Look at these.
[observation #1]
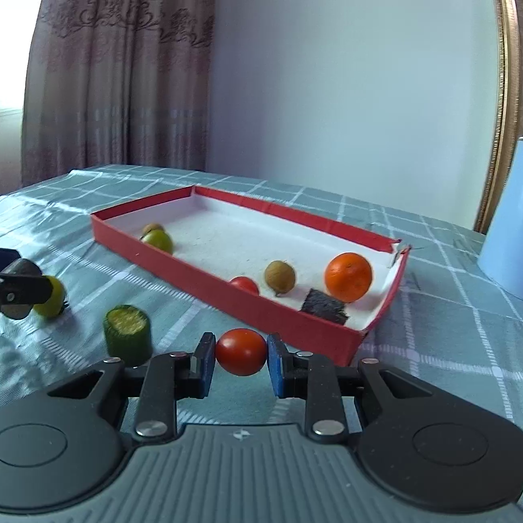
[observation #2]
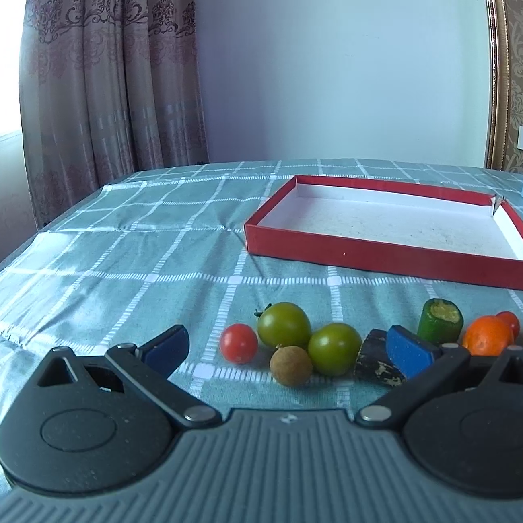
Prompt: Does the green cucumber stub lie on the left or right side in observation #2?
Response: Right.

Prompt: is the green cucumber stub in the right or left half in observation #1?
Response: Left.

